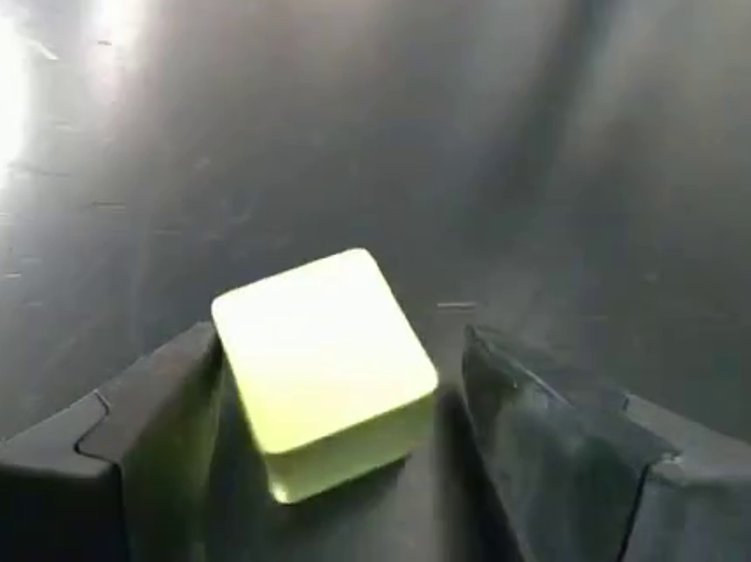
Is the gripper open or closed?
Open
teleop check: sideways distance from claw to the yellow cube near <325, 369>? A rough figure will do.
Left 5 mm
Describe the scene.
A pale yellow block with rounded edges sits on a dark, shiny, scratched surface. Two dark gripper fingers reach in from the lower left and lower right, on either side of the block. Bright light reflects off the surface at the upper left.
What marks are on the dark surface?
Small, light scratches
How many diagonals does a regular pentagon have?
Five
